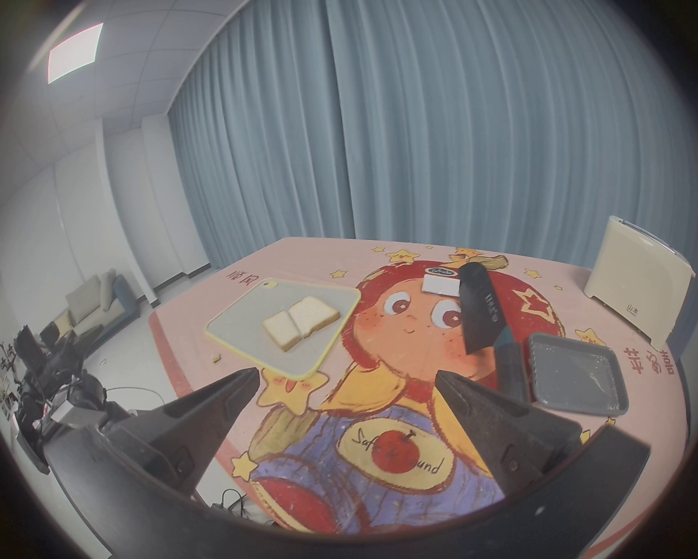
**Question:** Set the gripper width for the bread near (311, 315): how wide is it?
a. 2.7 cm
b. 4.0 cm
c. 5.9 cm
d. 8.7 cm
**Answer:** c

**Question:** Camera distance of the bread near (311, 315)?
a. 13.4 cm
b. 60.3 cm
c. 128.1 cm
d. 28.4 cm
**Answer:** d

